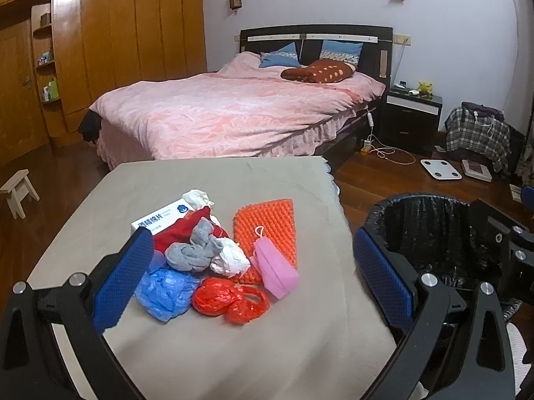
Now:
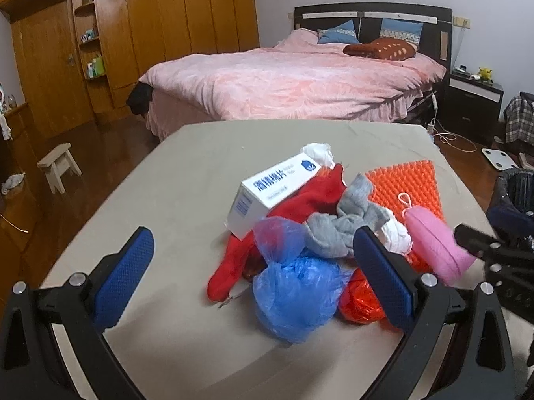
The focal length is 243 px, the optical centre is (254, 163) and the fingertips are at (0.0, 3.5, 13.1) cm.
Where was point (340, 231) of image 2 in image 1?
[184, 254]
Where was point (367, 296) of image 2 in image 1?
[203, 296]
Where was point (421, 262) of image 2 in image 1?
[260, 278]
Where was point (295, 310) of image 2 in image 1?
[157, 299]
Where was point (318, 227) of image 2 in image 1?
[171, 251]
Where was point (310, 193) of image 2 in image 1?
[173, 230]
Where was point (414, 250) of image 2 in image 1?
[256, 270]
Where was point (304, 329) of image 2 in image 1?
[166, 312]
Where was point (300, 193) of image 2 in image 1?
[167, 230]
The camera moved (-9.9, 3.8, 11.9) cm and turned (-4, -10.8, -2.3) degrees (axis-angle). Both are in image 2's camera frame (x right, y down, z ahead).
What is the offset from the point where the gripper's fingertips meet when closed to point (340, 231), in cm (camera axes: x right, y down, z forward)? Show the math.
Match in image 1: (184, 254)
Lens distortion: too large to triangulate
Depth ~ 16.8 cm
Right of the camera ~ 6.4 cm
Down from the camera ~ 5.1 cm
Offset = (right, down, depth) - fingertips = (6.4, 5.1, 16.8) - (0.0, 3.5, 13.1) = (6.4, 1.6, 3.7) cm
Would the fingertips close on that exact spot? no
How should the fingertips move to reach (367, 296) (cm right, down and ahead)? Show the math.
Match in image 1: (203, 296)
Lens distortion: too large to triangulate
Depth ~ 14.3 cm
Right of the camera ~ 8.2 cm
Down from the camera ~ 9.7 cm
Offset = (right, down, depth) - fingertips = (8.2, 9.7, 14.3) - (0.0, 3.5, 13.1) = (8.2, 6.2, 1.2) cm
Would the fingertips close on that exact spot? no
